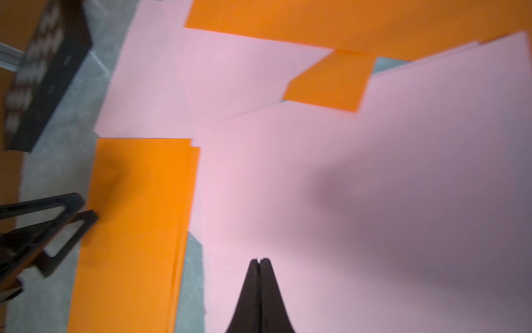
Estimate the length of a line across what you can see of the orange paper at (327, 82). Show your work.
Real size ≈ 4.1 cm
Edges: (324, 106), (333, 52)
Size in the image = sqrt((333 - 324)^2 + (106 - 52)^2) = 55 px
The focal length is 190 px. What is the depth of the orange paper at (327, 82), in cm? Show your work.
Depth = focal length * real size / size in the image = 190 * 4.1 / 55 = 14.2 cm
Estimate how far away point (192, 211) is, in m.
0.193
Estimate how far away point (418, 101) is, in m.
0.119
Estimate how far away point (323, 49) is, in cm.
15.1
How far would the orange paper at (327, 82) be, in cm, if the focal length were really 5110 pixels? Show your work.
Depth = focal length * real size / size in the image = 5110 * 4.1 / 55 = 380.9 cm
